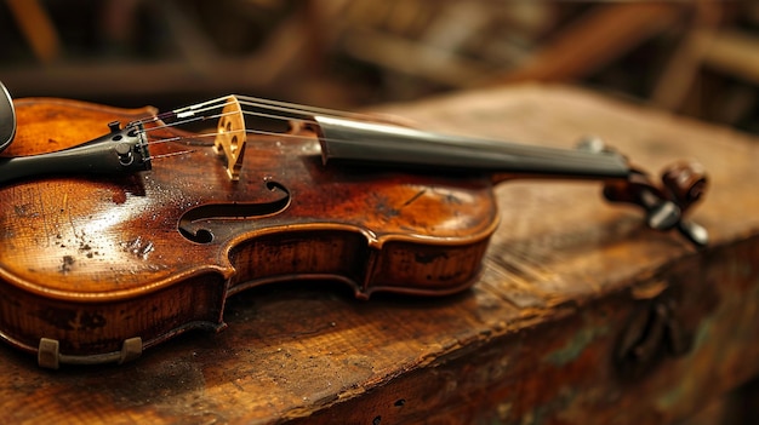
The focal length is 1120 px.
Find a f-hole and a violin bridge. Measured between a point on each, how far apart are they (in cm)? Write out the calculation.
F-hole: at (228, 212), depth ~ 51.5 cm
Violin bridge: at (232, 137), depth ~ 53.3 cm
Offset in the image plane ~ 3.6 cm
Depth offset = 53.3 - 51.5 = 1.8 cm
Distance = sqrt(offset in the image plane**2 + depth offset**2) = sqrt(3.6**2 + 1.8**2) = 4.0 cm
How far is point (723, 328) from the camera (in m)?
0.75
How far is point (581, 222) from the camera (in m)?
0.71
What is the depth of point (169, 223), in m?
0.50
